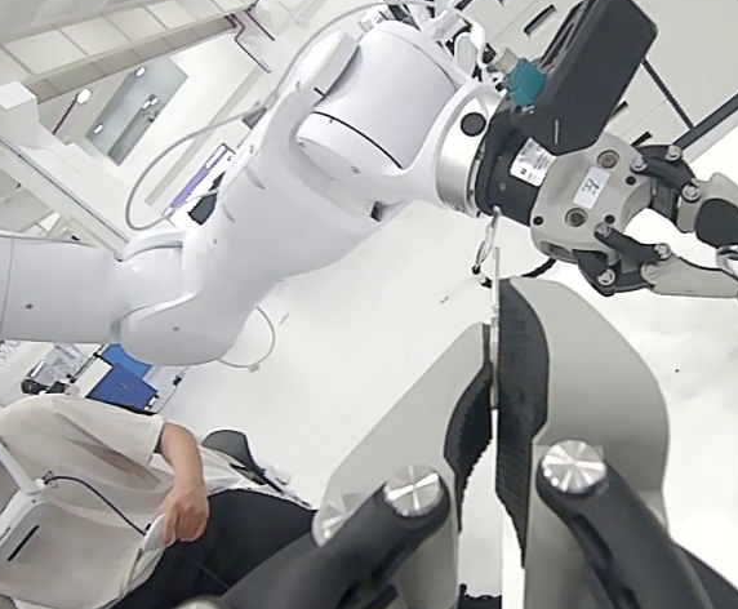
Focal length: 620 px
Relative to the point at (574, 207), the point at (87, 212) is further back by 4.42 metres.
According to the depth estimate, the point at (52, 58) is 5.15 metres from the camera.
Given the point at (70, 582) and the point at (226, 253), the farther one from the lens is the point at (70, 582).
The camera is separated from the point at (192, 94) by 5.93 metres.
